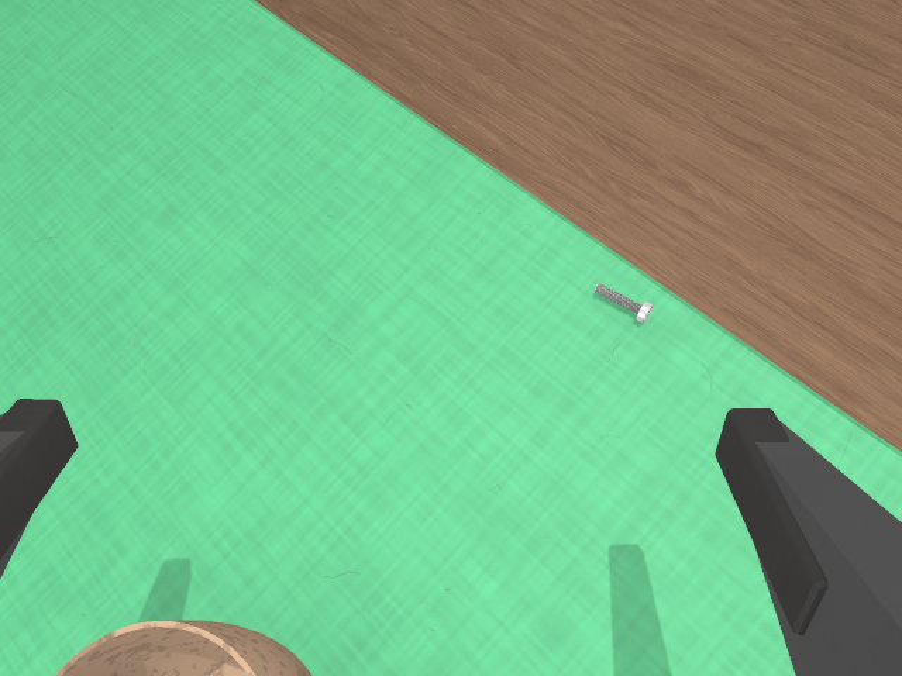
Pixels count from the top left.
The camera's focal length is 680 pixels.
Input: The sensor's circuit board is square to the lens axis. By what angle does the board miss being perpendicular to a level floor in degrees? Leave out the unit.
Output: 67
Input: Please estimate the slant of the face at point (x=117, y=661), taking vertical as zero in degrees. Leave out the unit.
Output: 3
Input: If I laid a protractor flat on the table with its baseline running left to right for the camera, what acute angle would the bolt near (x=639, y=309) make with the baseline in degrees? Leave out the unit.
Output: 35
